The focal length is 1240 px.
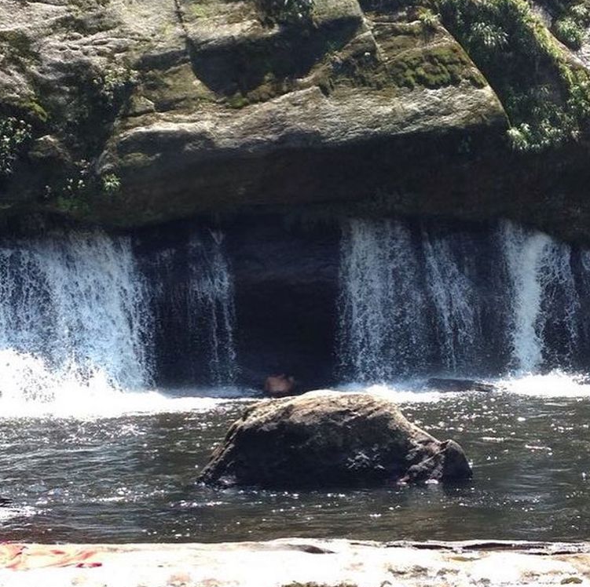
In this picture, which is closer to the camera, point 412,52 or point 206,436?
point 206,436

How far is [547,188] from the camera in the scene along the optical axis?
33323 mm

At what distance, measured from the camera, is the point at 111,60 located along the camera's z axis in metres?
30.8

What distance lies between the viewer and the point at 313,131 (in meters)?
30.2

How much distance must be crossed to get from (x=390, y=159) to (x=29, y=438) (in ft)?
43.3

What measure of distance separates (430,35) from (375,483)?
19.1 meters

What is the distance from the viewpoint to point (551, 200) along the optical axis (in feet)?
110

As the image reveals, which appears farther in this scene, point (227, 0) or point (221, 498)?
point (227, 0)

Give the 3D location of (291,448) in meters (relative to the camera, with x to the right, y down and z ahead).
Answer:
(-0.05, 2.00, 15.91)

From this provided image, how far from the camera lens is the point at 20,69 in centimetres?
3000

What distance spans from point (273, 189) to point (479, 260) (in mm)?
6123

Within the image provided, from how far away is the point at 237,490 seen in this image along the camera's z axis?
15880 millimetres

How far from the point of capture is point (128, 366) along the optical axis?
29977mm

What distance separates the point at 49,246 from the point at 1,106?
359 centimetres

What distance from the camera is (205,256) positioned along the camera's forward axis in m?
31.4

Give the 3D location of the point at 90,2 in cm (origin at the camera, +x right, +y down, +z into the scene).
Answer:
(-521, -742, 3159)

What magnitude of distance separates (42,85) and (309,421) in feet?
55.9

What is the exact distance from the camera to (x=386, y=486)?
51.9 feet

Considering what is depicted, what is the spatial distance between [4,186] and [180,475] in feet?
45.4

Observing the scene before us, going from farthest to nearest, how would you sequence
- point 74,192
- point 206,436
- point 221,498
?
point 74,192
point 206,436
point 221,498

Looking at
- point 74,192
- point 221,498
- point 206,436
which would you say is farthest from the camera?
point 74,192

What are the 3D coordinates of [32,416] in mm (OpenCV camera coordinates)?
(-5339, 2501, 25024)
